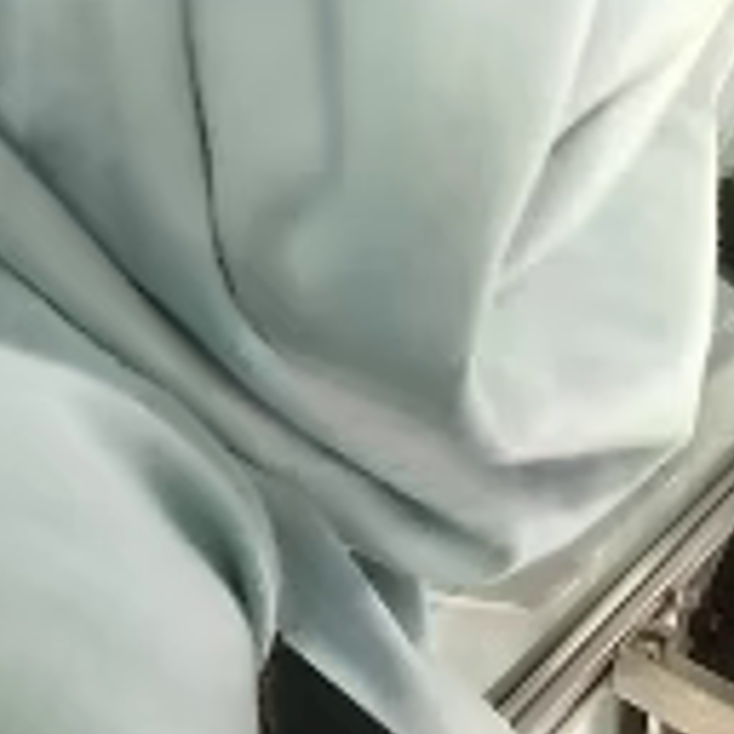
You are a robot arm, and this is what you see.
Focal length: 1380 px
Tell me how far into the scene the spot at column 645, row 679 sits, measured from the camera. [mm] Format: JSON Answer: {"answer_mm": 471}
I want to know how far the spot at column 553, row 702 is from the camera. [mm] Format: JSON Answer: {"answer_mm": 445}
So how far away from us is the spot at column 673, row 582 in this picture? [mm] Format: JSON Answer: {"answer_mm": 516}
